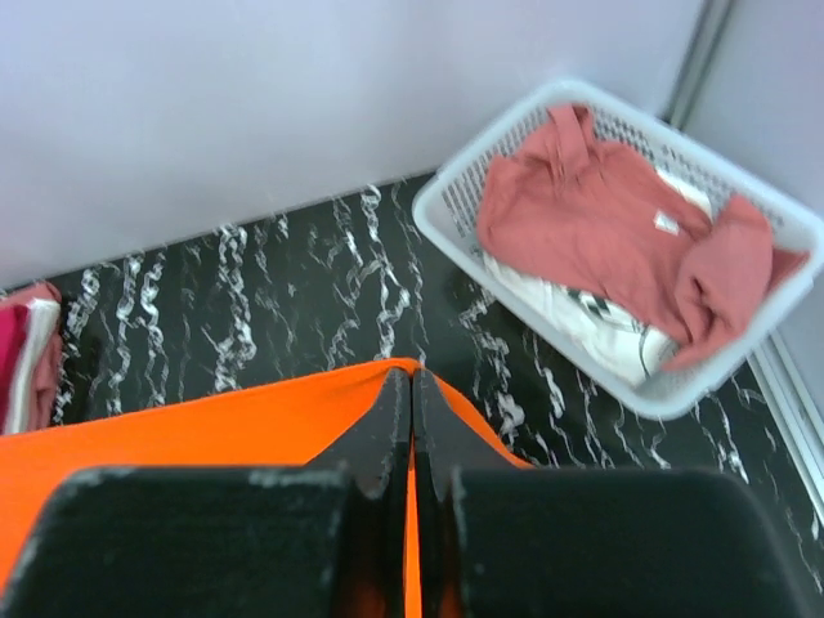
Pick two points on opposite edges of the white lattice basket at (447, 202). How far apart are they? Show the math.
Actual size ≈ 35.6 cm
Opposite edges: (493, 123), (758, 342)
Size in pixels = √((758 − 493)² + (342 − 123)²) = 344 px
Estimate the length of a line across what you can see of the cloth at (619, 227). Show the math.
Actual size ≈ 29.9 cm
Opposite edges: (511, 157), (752, 313)
Size in pixels = √((752 − 511)² + (313 − 157)²) = 287 px
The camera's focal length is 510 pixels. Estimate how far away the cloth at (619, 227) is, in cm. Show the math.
Depth = focal length × actual size ÷ size in pixels = 510 × 29.9 ÷ 287 = 53.1 cm
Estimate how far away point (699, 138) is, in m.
0.641
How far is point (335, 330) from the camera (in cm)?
64.8
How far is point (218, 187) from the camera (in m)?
0.670
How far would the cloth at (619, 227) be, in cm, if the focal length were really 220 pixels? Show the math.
Depth = focal length × actual size ÷ size in pixels = 220 × 29.9 ÷ 287 = 22.9 cm
